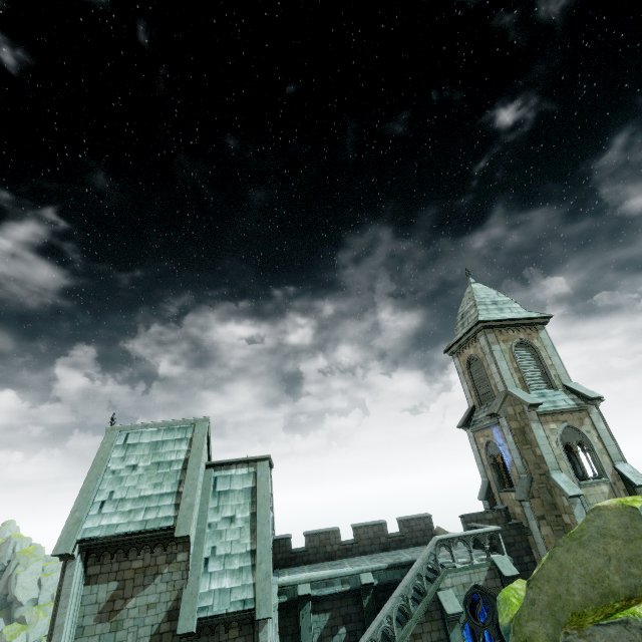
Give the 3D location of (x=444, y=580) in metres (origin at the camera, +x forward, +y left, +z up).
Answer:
(15.18, -5.86, -12.26)

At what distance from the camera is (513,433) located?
1959 centimetres

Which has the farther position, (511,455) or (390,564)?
(511,455)

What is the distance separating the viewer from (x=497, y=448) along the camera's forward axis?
21188 millimetres

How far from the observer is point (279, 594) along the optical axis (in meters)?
16.3

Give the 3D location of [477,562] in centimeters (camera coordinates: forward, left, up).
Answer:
(1570, -768, -1180)

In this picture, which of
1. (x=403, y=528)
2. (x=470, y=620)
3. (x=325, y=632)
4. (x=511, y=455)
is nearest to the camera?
(x=470, y=620)

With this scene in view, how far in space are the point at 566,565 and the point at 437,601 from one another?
10971mm

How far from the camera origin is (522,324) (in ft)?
76.0

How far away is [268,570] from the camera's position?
14352 millimetres

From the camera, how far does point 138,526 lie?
1433 cm

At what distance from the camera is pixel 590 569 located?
6664 millimetres

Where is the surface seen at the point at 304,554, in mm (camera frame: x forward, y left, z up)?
(20266, 1045, -14724)

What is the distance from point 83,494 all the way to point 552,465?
24415 mm

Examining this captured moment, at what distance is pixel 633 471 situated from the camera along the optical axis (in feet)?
58.9

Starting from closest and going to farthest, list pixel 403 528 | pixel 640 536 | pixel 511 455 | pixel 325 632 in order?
1. pixel 640 536
2. pixel 325 632
3. pixel 511 455
4. pixel 403 528

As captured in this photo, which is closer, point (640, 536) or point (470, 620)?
point (640, 536)

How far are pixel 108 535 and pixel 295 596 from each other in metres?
9.49

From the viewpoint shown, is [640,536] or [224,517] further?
[224,517]

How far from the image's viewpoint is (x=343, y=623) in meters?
16.2

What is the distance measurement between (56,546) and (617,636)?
60.8 ft

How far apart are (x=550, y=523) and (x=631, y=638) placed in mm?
15204

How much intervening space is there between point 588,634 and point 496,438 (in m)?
16.8
